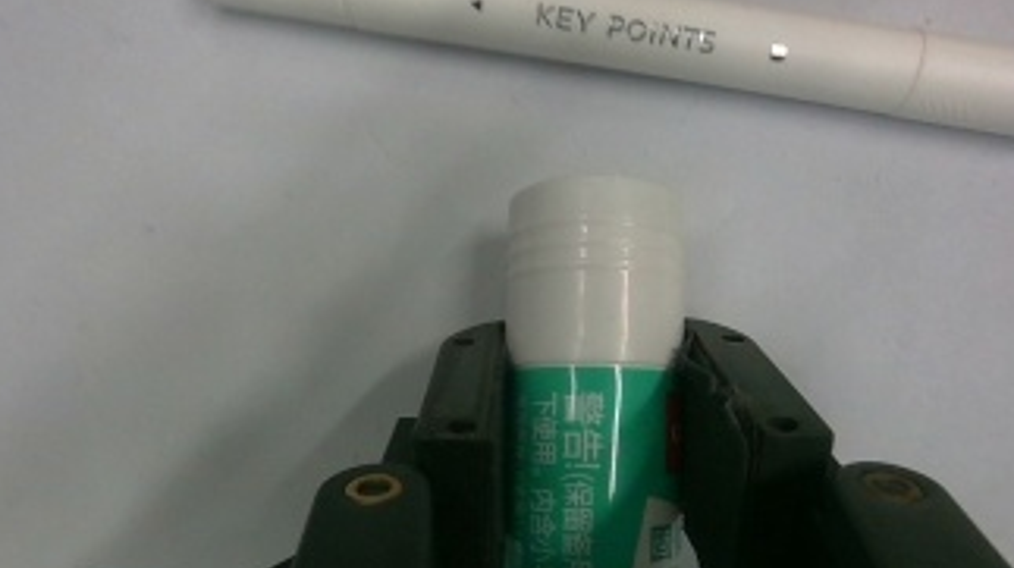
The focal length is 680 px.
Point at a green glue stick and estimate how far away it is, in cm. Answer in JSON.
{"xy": [594, 318], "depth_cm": 8.0}
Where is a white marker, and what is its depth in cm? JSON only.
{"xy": [949, 83], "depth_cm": 10.3}
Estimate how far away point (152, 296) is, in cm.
11.9
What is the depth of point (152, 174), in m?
0.121
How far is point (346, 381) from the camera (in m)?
0.115
